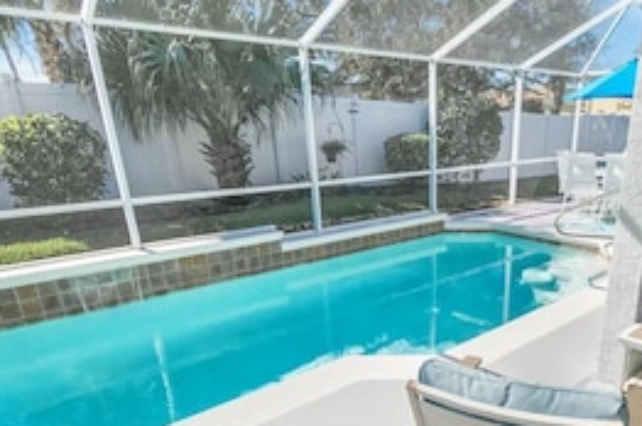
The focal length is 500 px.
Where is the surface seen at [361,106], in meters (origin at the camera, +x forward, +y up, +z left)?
(10.01, 1.82, -0.98)

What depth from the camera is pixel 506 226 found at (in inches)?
284

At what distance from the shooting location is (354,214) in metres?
8.24

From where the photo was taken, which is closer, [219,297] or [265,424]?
[265,424]

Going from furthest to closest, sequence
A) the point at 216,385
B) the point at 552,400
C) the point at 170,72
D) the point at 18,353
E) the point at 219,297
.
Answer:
the point at 170,72
the point at 219,297
the point at 18,353
the point at 216,385
the point at 552,400

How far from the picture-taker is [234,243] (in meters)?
6.53

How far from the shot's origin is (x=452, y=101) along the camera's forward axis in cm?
1033

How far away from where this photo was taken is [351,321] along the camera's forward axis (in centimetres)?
538

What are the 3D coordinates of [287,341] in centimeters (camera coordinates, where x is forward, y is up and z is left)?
(508, -134, 25)

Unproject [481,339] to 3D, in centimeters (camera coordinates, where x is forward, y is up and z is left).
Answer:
(346, -95, -122)

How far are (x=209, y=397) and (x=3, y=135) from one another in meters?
5.29

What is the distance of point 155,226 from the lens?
305 inches

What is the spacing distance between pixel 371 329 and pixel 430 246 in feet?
8.43

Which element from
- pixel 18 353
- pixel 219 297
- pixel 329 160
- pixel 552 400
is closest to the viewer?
pixel 552 400

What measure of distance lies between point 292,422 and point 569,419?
5.98ft

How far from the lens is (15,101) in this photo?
27.3 ft

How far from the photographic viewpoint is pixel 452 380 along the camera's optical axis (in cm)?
140

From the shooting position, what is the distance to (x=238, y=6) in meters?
5.84

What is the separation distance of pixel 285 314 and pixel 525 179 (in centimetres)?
735

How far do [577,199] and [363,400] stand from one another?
690 centimetres

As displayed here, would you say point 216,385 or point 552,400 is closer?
point 552,400

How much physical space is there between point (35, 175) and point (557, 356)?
723 cm

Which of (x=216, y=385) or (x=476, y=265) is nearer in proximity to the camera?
(x=216, y=385)
